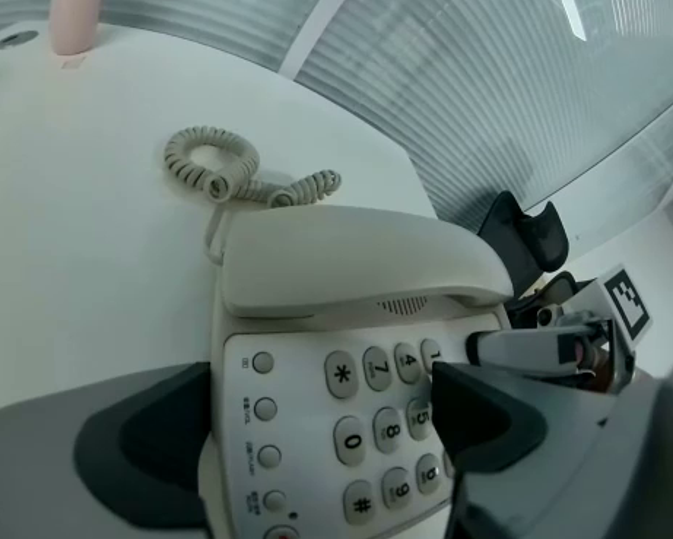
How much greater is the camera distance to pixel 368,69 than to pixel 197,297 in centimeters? 22.0 cm
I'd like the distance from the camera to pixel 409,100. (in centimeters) 39.7 cm
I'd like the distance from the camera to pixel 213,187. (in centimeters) 13.0 cm
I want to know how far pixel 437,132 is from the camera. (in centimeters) 47.7 cm
